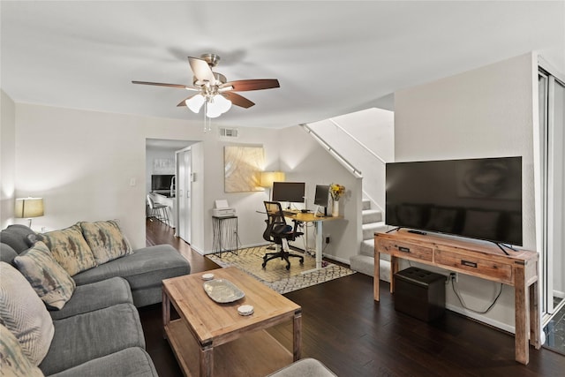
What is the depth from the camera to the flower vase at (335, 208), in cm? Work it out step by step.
Edge pixels: (336, 200), (335, 216)
Physical size across the line of sight ≈ 26.7 cm
Apparent size = √((336 - 335)² + (216 - 200)²) = 16 px
Focal length ≈ 280 px
Depth = focal length × physical size / apparent size = 280 × 26.7 / 16 = 467.2 cm
